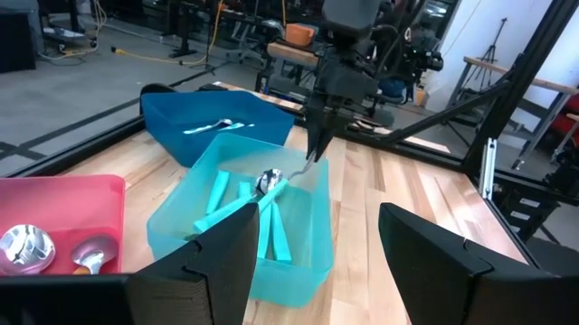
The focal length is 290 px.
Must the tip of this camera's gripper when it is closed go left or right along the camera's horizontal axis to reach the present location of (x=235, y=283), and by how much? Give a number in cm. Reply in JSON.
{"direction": "left", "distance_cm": 2.5}

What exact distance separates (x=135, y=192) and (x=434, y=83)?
4.818 meters

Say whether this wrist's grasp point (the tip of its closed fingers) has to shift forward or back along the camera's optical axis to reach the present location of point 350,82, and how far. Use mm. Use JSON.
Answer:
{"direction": "forward", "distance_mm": 234}

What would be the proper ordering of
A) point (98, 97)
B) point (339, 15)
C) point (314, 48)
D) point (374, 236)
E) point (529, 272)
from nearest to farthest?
point (529, 272) < point (339, 15) < point (374, 236) < point (314, 48) < point (98, 97)

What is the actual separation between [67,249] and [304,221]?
285 mm

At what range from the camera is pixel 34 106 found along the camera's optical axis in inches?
85.25

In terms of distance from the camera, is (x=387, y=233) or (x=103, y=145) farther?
(x=103, y=145)

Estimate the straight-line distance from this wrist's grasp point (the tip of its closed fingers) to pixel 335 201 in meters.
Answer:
0.401

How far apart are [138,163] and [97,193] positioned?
0.501 feet

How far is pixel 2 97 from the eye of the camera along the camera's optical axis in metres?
2.166

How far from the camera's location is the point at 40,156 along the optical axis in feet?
5.518

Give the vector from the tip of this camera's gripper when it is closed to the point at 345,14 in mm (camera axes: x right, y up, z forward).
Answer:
(46, 180, 202)

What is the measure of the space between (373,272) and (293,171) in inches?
7.95

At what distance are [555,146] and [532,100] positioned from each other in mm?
671

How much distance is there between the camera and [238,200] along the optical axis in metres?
0.415

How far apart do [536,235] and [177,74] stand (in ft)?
12.859

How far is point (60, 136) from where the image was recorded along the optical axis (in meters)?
1.894

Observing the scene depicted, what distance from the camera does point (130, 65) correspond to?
3385 millimetres

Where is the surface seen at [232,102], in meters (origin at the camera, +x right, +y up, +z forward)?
(-0.134, 0.142, 0.658)

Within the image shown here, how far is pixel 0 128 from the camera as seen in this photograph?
72.27 inches

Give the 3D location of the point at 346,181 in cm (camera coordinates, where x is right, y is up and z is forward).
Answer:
(10.6, -3.2, 57.1)

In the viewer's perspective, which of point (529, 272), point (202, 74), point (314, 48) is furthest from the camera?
point (202, 74)

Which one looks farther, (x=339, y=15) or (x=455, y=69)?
(x=455, y=69)

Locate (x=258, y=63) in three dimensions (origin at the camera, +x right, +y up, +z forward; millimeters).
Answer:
(-535, 1592, 4570)

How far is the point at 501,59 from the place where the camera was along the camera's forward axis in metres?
3.996

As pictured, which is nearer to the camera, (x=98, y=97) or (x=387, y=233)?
(x=387, y=233)

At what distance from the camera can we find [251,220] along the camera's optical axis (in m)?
0.090
